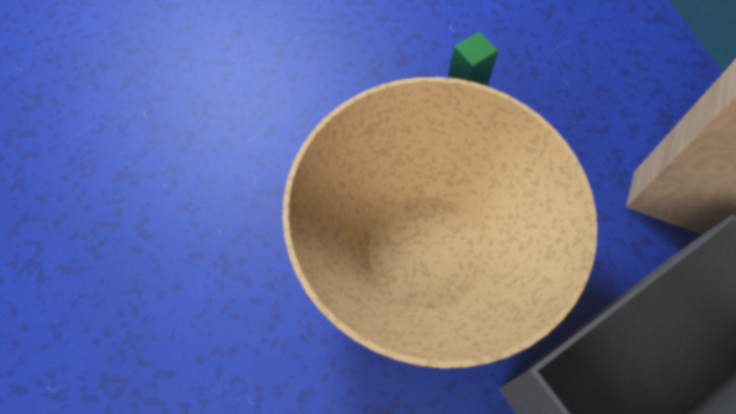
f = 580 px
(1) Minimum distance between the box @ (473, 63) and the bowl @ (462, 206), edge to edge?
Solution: around 0.042 metres
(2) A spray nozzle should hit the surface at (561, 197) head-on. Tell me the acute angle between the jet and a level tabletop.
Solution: around 26 degrees
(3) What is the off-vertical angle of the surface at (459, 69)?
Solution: around 0 degrees
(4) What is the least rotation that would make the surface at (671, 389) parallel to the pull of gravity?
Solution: around 90 degrees
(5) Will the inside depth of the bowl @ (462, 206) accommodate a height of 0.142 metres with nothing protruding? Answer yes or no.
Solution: no
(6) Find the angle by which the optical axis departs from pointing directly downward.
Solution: around 24 degrees
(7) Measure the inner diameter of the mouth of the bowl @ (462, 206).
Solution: around 0.160 metres
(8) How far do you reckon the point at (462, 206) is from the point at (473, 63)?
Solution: around 0.095 metres
